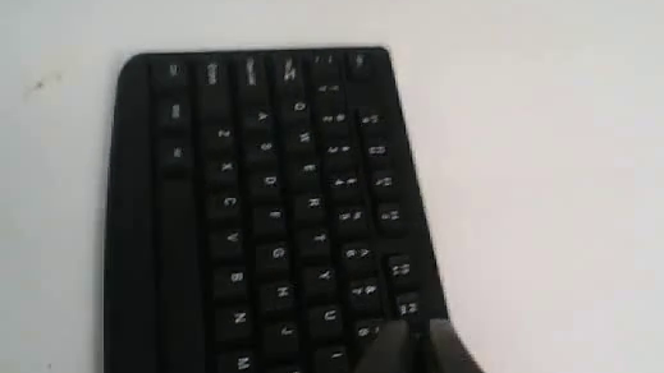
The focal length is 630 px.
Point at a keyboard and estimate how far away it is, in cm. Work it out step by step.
Pixel: (269, 233)
Edges: (105, 304), (442, 294)
Size in the image = sqrt((442 - 105)^2 + (304 - 294)^2) = 337 px
Physical size: about 14.8 cm
Depth = focal length * physical size / size in the image = 630 * 14.8 / 337 = 27.7 cm
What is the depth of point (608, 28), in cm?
43.1
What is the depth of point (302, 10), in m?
0.383
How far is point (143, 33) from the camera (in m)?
0.351
